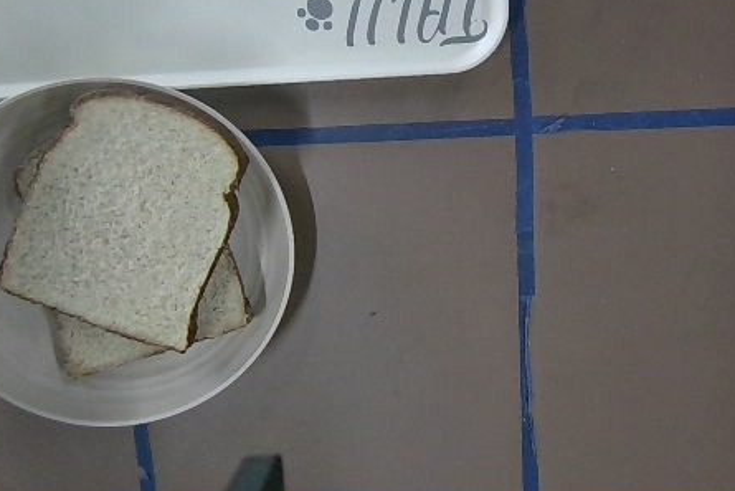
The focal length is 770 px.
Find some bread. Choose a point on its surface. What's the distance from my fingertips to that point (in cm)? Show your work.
Where the fingertips would meet: pixel (513, 470), depth ≈ 16.0 cm
Bread: pixel (128, 215), depth ≈ 42.0 cm
Ahead = object depth - fingertip depth = 42.0 - 16.0 = 26.0 cm
Right of the fingertips ≈ -19.1 cm
Down from the fingertips ≈ -4.6 cm
Straight-line distance = sqrt(ahead^2 + right^2 + down^2) = sqrt(26.0^2 + (-19.1)^2 + (-4.6)^2) = 32.6 cm
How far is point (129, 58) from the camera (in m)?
0.442
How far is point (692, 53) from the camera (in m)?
0.429
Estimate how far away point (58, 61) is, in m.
0.445
